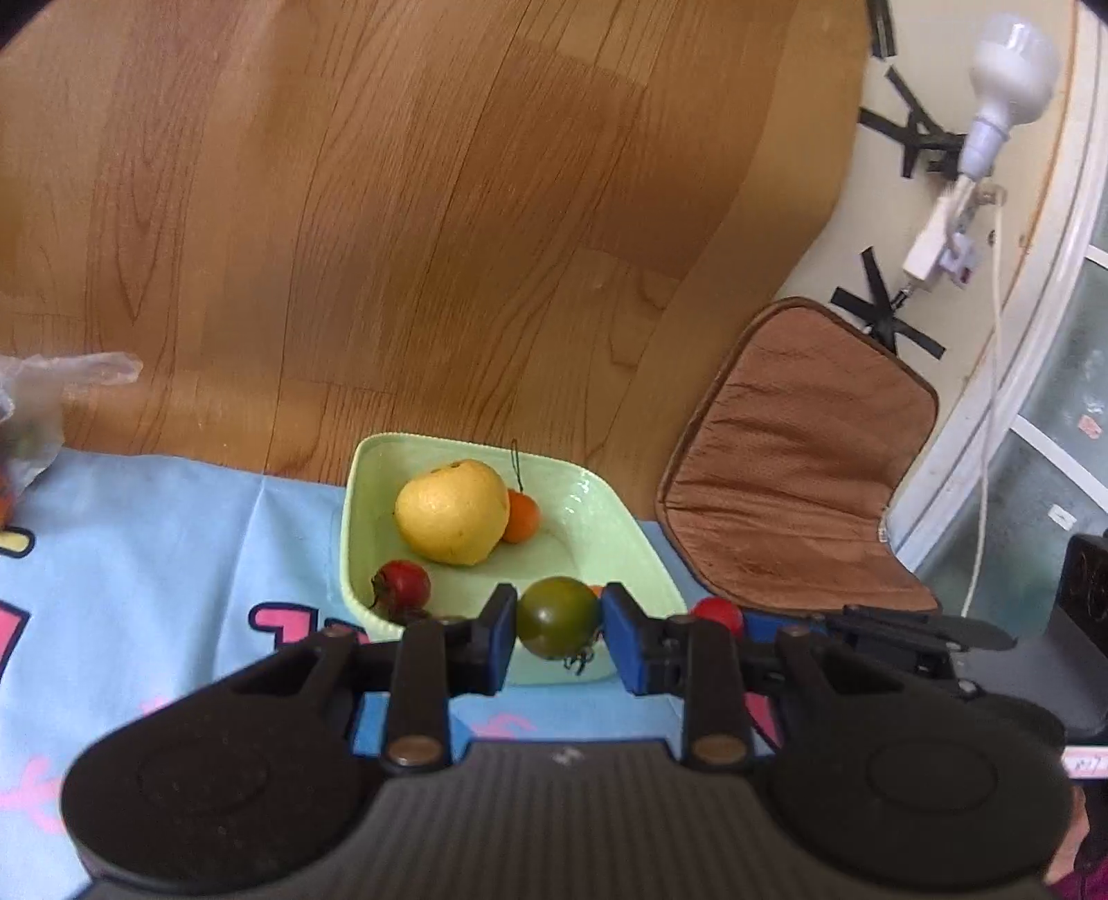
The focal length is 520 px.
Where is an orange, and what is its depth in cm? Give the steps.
Position in the image: (525, 517)
Edge pixels: (519, 543), (526, 494)
Apparent span = sqrt((526 - 519)**2 + (543 - 494)**2) = 49 px
True span ~ 3.2 cm
Depth = focal length * true span / apparent span = 520 * 3.2 / 49 = 34.0 cm
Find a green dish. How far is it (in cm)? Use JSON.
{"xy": [590, 538], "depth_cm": 35.3}
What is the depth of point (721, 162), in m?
0.296
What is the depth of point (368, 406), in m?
0.364
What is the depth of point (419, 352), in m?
0.353
